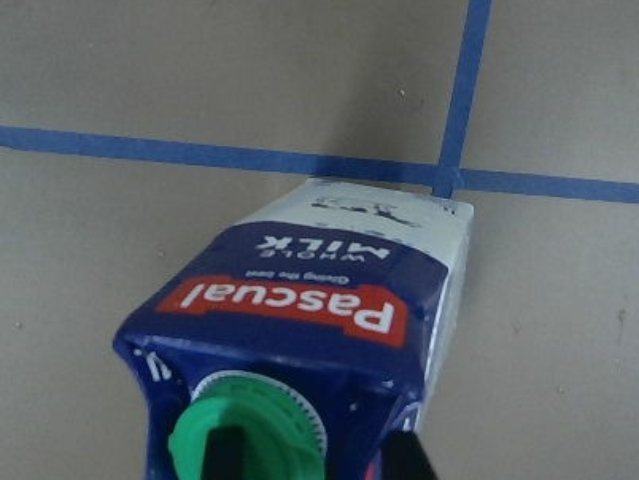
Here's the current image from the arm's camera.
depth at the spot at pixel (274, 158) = 33 cm.
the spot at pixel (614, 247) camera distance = 37 cm.
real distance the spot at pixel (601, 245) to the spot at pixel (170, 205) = 21 cm.
